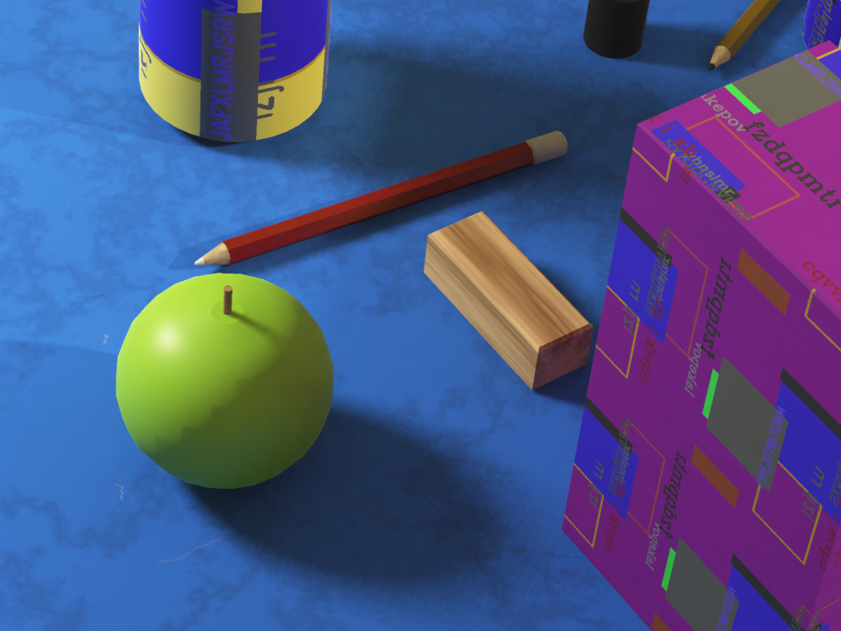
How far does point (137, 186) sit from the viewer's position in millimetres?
889

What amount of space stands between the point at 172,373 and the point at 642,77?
0.860 ft

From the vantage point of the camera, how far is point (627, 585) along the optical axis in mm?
777

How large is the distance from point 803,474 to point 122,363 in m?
0.217

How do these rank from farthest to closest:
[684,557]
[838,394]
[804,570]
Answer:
1. [684,557]
2. [804,570]
3. [838,394]

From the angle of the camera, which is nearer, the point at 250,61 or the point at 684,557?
the point at 684,557

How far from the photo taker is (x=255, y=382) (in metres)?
0.760

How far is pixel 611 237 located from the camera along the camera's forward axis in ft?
2.917

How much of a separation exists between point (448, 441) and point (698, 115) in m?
0.181

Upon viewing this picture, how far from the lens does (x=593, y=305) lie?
866 millimetres

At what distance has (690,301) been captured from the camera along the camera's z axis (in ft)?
2.254

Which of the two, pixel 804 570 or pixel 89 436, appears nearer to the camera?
pixel 804 570

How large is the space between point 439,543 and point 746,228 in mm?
184

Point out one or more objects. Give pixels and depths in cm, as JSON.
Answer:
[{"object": "pencil", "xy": [386, 200], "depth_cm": 88.2}, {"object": "block", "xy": [507, 300], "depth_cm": 83.7}]

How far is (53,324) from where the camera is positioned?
2.763ft

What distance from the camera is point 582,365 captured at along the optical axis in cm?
84.5

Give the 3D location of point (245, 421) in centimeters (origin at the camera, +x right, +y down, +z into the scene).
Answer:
(-5.1, 3.1, 76.1)

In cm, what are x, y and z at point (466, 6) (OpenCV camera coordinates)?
(1.7, -11.5, 96.6)
